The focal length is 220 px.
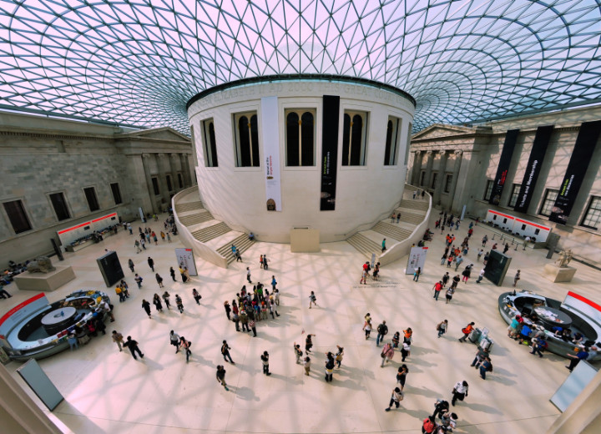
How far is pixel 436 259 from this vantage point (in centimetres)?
1845

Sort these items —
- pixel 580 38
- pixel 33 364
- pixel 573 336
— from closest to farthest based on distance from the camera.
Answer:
pixel 33 364, pixel 573 336, pixel 580 38

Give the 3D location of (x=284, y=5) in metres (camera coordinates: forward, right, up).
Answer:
(16.73, -1.23, 16.04)

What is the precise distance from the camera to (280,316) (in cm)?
1217

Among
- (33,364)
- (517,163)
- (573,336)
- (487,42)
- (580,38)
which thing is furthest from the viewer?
(517,163)

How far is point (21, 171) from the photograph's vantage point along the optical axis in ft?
61.6

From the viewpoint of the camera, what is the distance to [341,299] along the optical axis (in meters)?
13.5

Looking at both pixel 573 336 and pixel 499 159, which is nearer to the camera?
pixel 573 336

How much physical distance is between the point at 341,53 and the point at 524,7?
13186mm

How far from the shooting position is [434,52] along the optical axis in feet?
70.7

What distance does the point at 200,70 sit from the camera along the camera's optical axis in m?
23.9

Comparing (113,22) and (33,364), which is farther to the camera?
(113,22)

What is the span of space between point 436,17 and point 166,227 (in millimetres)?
32245

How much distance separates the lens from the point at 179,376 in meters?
9.02

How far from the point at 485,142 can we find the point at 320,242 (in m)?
26.1

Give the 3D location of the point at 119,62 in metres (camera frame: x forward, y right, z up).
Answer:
(22.50, -18.42, 15.79)

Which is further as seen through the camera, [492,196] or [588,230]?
[492,196]

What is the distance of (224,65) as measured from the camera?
22.6 m

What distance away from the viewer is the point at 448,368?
30.2 feet

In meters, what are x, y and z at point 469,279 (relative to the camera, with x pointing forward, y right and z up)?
(15.69, 12.01, -4.42)

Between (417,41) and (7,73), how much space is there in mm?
36515

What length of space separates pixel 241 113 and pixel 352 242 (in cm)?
1596

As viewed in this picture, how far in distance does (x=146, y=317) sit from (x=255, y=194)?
1233 cm
